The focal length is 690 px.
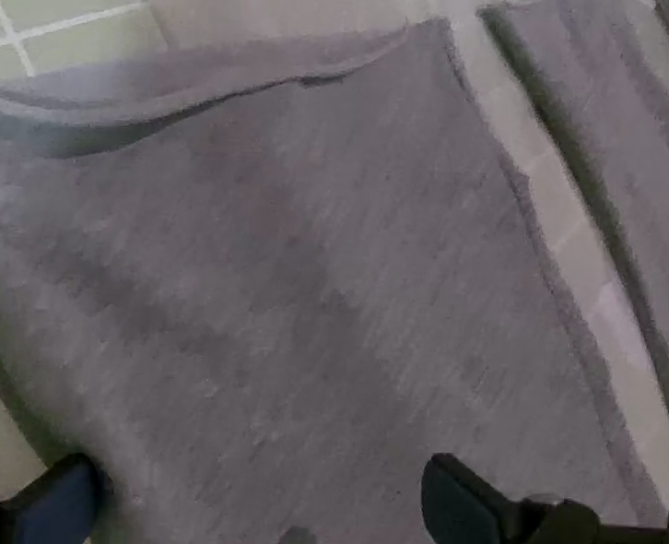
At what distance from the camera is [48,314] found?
0.503 ft

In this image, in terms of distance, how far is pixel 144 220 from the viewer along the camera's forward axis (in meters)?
0.180

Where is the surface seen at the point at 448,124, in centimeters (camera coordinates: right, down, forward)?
(4.8, -6.2, 28.4)

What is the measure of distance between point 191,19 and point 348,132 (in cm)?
6.8

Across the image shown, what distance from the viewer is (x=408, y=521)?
0.207 metres

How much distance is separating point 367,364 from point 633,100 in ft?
1.099

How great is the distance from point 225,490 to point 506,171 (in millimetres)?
196

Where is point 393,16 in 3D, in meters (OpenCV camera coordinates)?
(0.027, -0.110, 0.284)

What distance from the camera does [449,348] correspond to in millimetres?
242

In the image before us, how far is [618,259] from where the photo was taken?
1.146ft

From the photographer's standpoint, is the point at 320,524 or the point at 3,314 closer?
the point at 3,314

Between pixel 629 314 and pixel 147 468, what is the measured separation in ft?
0.901

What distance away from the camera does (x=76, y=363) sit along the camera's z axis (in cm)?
15.3

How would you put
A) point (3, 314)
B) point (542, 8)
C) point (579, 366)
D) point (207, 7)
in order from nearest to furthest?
point (3, 314)
point (207, 7)
point (579, 366)
point (542, 8)

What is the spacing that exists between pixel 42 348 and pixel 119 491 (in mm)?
38

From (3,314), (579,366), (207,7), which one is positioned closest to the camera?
(3,314)

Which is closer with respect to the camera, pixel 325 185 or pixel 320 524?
pixel 320 524

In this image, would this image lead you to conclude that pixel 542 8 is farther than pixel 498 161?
Yes

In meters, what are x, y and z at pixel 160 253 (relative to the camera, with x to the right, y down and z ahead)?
(-0.046, -0.005, 0.181)

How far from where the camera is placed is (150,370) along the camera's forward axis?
168 mm

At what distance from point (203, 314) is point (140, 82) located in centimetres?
7.2

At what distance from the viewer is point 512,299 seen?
275 millimetres

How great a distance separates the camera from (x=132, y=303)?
170 millimetres
